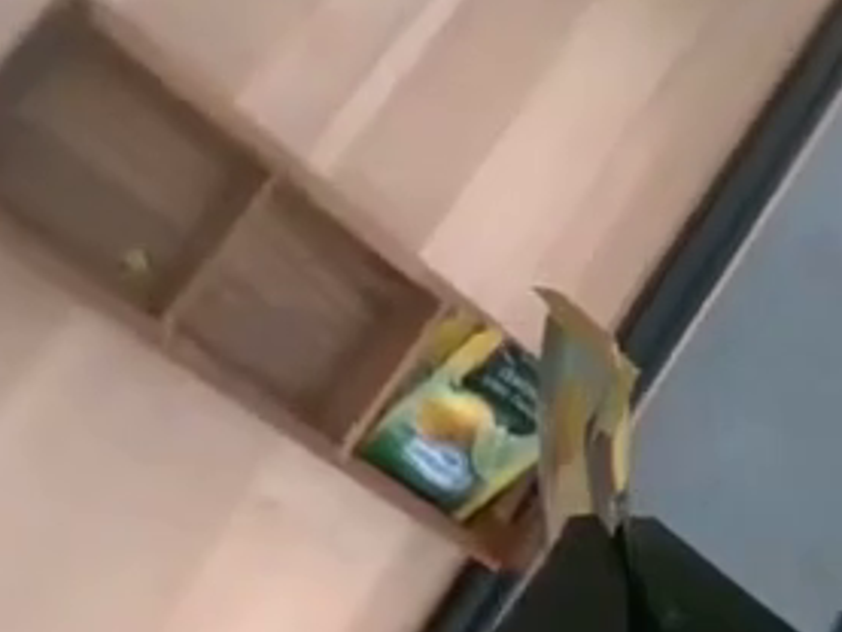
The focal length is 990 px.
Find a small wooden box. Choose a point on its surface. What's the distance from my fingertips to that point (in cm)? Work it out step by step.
Where the fingertips would meet: pixel (592, 566), depth ≈ 10.9 cm
Small wooden box: pixel (98, 156), depth ≈ 33.6 cm
Forward = object depth - fingertip depth = 33.6 - 10.9 = 22.7 cm
Right of the fingertips ≈ -14.6 cm
Down from the fingertips ≈ -10.1 cm
Distance = sqrt(forward^2 + right^2 + down^2) = sqrt(22.7^2 + (-14.6)^2 + (-10.1)^2) = 28.8 cm
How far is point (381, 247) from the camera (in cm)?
35.2
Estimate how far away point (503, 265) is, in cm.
42.6
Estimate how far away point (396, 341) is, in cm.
37.2
